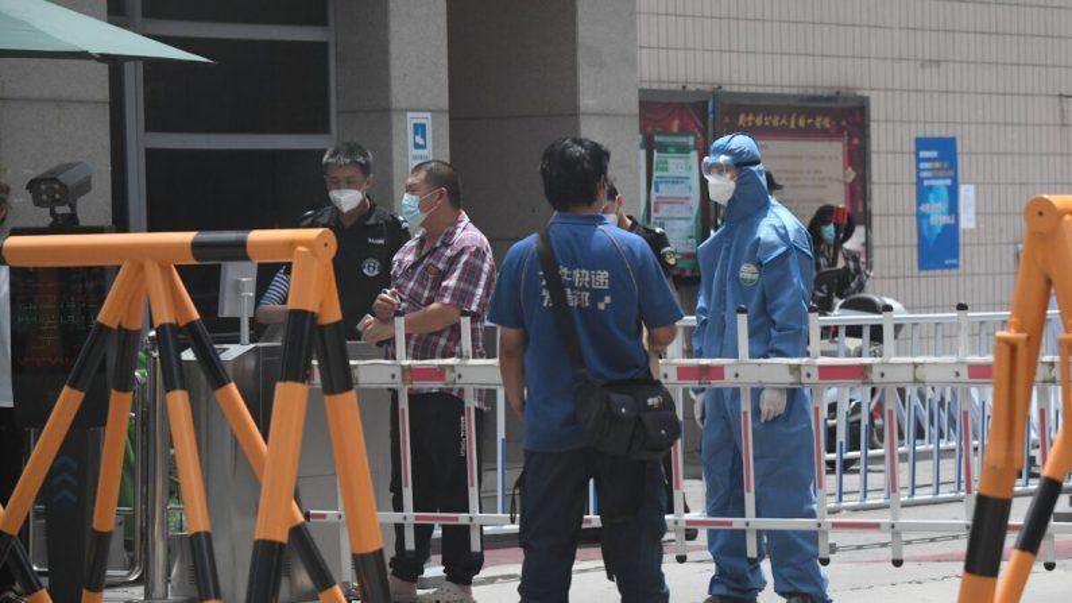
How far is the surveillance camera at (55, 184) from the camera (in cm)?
1714.1
